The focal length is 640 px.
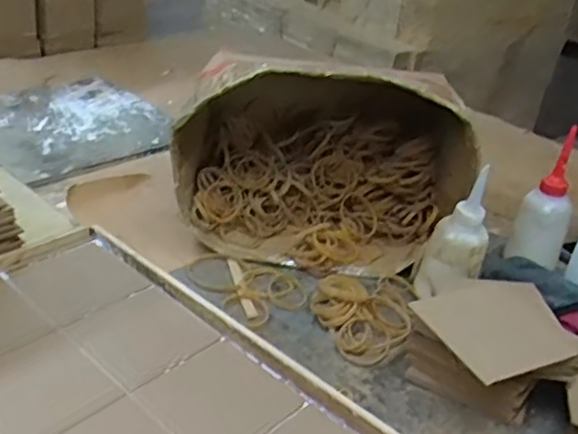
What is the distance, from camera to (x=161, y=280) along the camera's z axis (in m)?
0.67

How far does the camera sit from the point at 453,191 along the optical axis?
72.6 centimetres

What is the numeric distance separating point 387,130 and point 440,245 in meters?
0.20

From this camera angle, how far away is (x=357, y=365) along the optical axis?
603mm

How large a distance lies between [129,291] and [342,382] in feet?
0.79

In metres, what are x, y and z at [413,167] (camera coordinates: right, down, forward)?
(0.148, -0.059, 0.770)

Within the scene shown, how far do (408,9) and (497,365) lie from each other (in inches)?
60.86

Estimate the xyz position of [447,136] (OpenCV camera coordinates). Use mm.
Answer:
(175, -88, 716)

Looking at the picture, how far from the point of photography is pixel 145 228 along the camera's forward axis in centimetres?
78.6

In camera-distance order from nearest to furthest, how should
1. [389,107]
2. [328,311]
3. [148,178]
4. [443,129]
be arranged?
[328,311], [443,129], [389,107], [148,178]

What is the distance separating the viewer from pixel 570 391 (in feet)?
1.82

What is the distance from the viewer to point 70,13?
1.26m

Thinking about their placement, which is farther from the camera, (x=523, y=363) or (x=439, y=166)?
(x=439, y=166)

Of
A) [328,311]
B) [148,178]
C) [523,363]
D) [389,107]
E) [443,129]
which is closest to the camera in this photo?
[523,363]

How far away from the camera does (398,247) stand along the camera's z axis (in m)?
0.76

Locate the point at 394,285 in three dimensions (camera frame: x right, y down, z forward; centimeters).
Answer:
(11.7, 7.6, 71.4)

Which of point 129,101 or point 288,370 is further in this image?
point 129,101

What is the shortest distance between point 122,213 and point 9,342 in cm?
25.0

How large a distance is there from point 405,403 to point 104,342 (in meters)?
0.29

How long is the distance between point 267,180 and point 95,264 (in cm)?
22.5

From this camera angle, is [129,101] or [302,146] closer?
[302,146]

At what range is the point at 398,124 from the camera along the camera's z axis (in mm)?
789

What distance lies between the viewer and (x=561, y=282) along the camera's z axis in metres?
0.69
